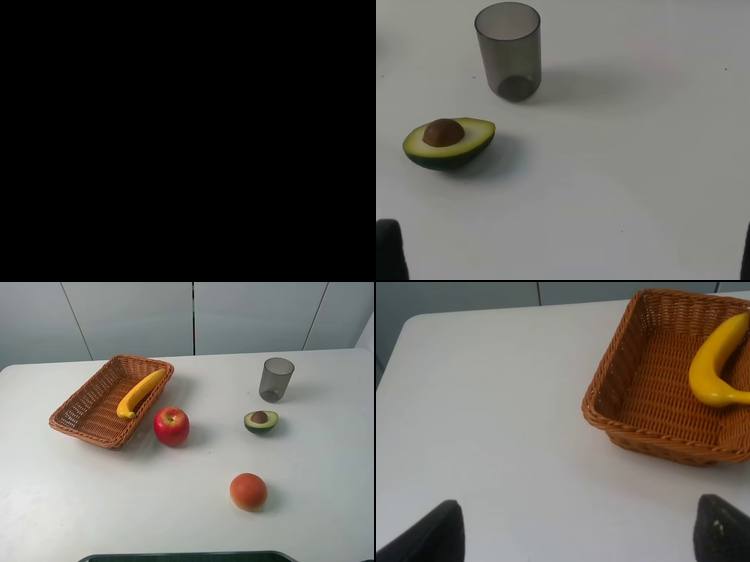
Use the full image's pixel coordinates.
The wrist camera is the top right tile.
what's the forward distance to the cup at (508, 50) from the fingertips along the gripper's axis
~338 mm.
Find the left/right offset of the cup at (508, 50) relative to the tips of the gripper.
Left 54 mm.
